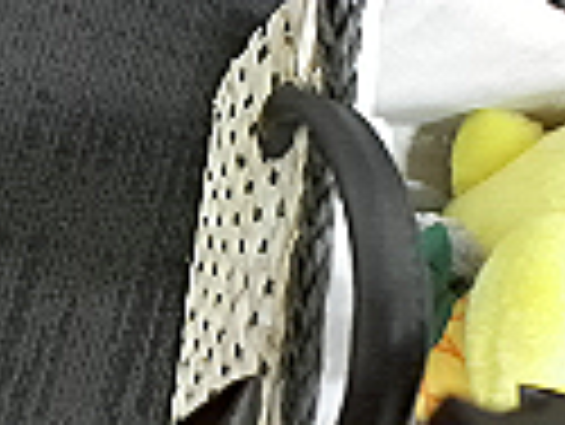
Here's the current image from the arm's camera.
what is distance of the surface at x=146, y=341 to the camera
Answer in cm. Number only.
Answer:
26.0
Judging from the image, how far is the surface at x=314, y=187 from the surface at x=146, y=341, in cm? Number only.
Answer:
18.3
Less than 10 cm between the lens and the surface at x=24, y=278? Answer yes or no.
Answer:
no
